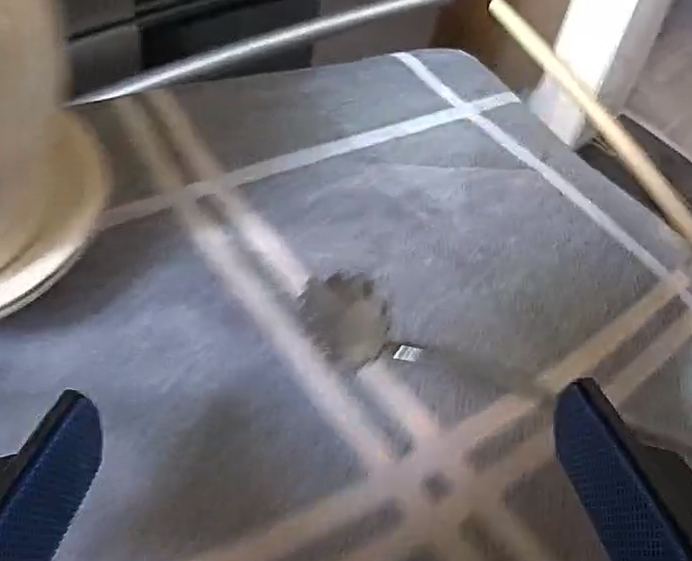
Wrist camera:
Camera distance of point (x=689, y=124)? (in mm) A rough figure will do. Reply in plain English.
About 1335 millimeters from the camera.
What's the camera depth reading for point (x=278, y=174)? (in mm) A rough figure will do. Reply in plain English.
It's about 213 millimeters away.
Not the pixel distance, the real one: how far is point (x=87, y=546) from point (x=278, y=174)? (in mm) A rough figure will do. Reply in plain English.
About 138 millimeters.
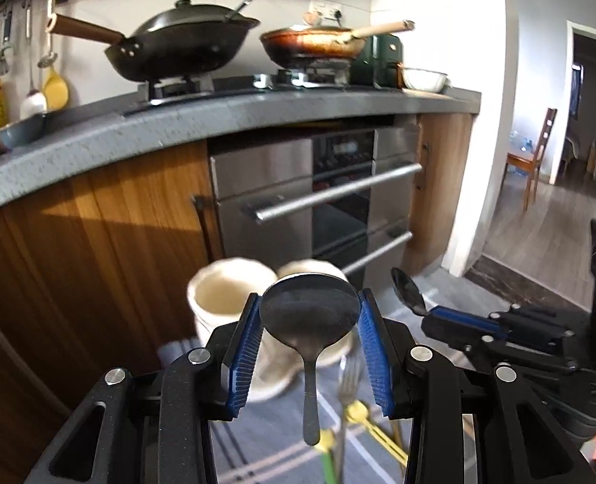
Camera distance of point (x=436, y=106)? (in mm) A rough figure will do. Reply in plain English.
About 689 millimeters from the camera.
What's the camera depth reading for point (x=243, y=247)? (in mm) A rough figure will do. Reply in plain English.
It's about 538 millimeters away.
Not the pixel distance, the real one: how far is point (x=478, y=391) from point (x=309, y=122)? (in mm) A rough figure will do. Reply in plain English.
About 633 millimeters.
